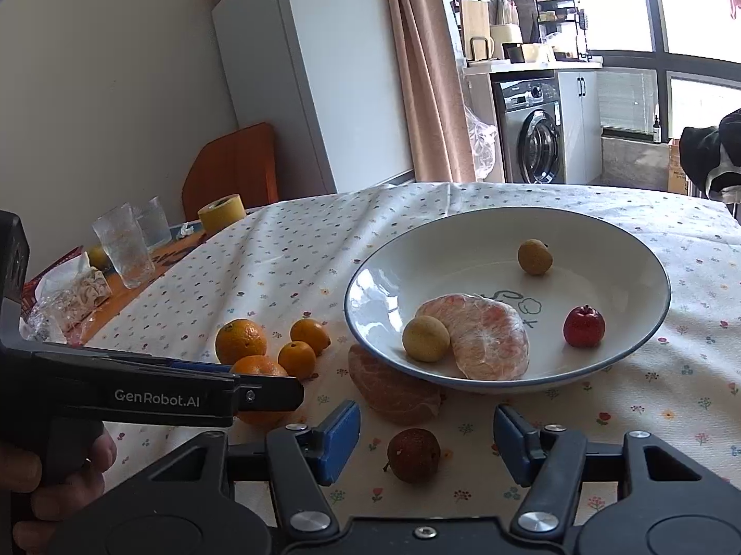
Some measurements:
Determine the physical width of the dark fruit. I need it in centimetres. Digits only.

2.4

